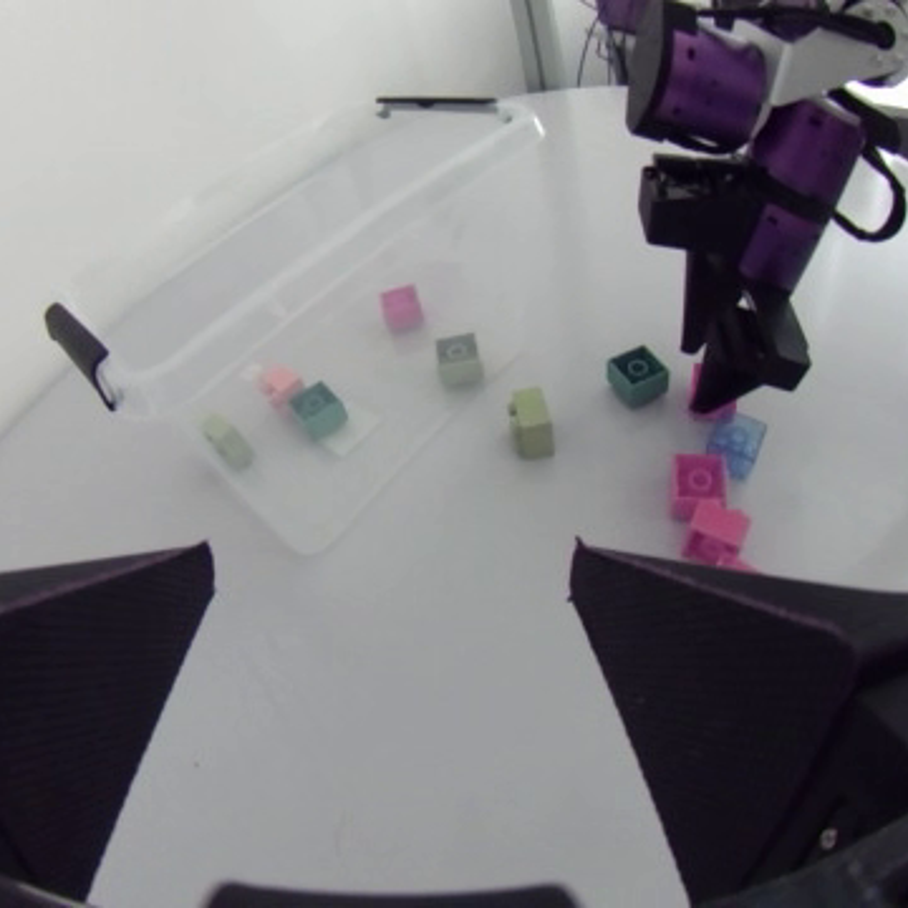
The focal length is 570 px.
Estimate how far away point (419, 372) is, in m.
0.344
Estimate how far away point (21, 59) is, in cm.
43.2
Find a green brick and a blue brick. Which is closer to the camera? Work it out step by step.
Green brick: pixel (528, 407), depth: about 34.0 cm
Blue brick: pixel (735, 437), depth: about 29.2 cm
Depths: 29.2 < 34.0
Closer to the camera: blue brick
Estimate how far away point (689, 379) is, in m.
0.357
